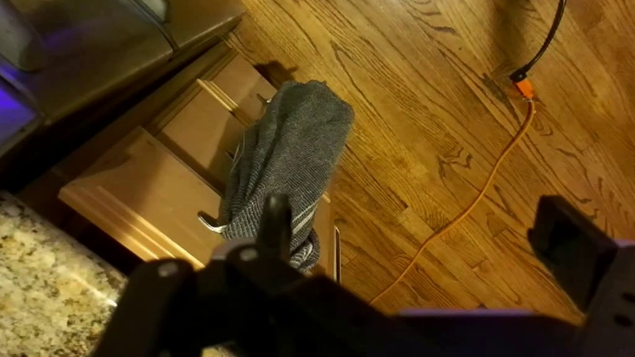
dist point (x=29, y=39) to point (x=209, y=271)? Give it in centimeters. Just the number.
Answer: 30
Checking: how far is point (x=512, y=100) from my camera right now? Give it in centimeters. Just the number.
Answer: 118
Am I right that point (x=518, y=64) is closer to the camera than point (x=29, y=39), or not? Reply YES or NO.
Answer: NO
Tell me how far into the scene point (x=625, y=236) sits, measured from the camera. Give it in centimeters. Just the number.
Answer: 134
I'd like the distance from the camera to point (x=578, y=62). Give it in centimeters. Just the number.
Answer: 113
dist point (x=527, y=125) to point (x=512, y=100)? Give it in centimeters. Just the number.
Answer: 9
